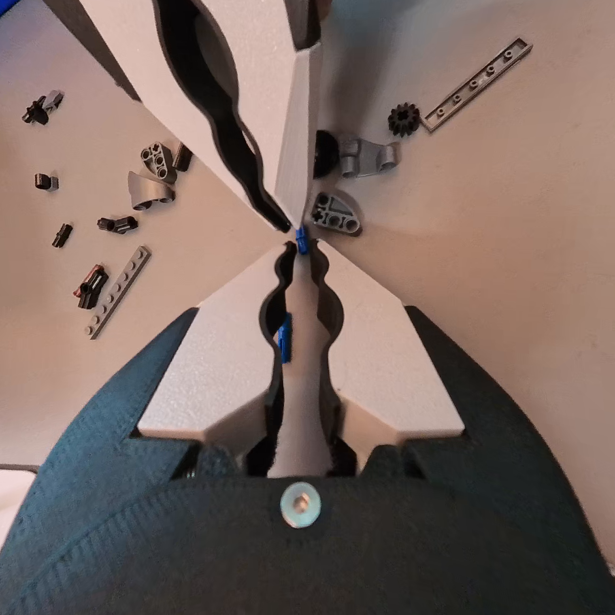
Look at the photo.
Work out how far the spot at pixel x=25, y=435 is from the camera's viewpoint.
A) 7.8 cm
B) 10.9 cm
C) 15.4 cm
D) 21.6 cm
D) 21.6 cm
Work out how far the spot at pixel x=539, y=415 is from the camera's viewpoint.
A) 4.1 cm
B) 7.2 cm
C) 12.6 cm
C) 12.6 cm
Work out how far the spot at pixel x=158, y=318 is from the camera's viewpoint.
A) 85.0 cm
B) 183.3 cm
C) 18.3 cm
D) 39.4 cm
C) 18.3 cm
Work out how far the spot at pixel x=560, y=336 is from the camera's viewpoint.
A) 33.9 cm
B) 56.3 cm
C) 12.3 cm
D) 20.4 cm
C) 12.3 cm
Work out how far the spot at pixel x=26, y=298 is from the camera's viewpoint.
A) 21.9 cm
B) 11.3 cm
A) 21.9 cm
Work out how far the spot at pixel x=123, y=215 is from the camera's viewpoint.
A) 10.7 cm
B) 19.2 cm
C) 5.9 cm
B) 19.2 cm
